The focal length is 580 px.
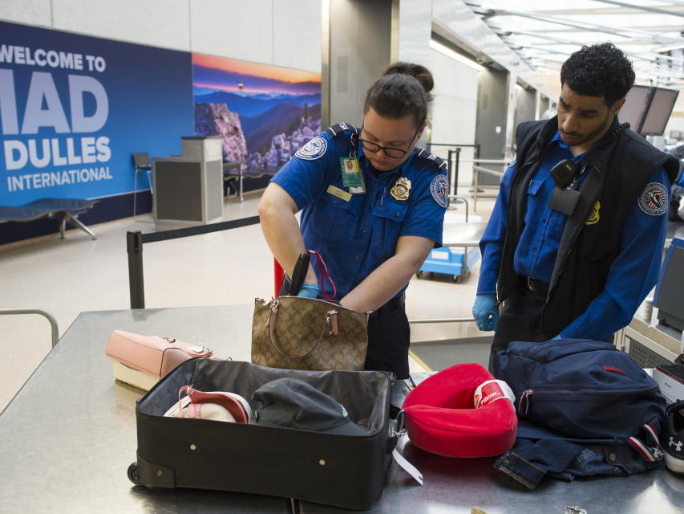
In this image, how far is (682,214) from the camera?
4404mm

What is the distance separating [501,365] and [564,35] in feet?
54.3

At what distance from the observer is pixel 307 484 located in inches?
40.9

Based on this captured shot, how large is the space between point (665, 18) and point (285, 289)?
14862mm

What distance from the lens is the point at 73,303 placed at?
16.0ft

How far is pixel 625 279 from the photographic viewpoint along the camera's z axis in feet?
5.45

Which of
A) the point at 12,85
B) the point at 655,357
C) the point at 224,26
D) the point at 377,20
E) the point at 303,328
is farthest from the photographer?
the point at 224,26

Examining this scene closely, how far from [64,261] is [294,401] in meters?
6.02

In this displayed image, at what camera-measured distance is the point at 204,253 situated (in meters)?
6.93

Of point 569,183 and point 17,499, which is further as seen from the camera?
point 569,183

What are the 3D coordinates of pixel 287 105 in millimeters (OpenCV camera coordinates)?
(-1229, -3407, 13181)

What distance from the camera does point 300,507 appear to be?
41.8 inches

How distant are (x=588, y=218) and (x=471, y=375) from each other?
0.67 m

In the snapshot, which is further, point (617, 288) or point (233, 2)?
point (233, 2)

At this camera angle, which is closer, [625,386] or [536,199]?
[625,386]

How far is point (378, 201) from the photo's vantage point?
1.71 meters

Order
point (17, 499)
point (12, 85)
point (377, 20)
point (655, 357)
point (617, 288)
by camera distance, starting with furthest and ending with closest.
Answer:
point (12, 85), point (377, 20), point (655, 357), point (617, 288), point (17, 499)

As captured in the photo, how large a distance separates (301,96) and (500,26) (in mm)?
4790

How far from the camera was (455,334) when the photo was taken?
458cm

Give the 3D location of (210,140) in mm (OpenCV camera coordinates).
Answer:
(-1915, -1699, 8517)

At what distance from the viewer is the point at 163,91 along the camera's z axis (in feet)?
31.0

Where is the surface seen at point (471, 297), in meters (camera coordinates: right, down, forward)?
(1.22, 0.38, 5.48)

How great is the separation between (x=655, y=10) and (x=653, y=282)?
32.8 feet
